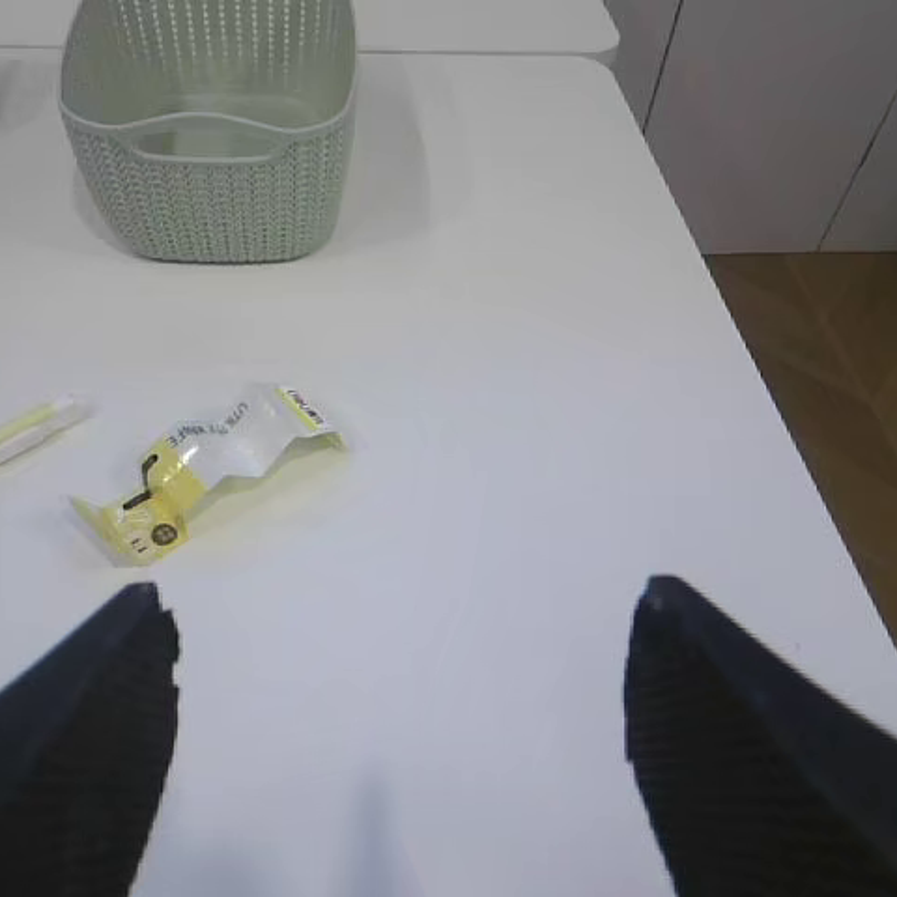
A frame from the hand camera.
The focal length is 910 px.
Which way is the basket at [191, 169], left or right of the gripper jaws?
left
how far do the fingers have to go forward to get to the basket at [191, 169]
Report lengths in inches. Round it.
15 in
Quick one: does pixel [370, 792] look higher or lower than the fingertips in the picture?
lower
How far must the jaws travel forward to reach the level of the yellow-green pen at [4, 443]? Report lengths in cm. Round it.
28 cm
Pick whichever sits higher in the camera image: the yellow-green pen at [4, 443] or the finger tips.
the yellow-green pen at [4, 443]
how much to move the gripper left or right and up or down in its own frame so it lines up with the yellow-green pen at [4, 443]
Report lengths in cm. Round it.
17 cm left and 11 cm down
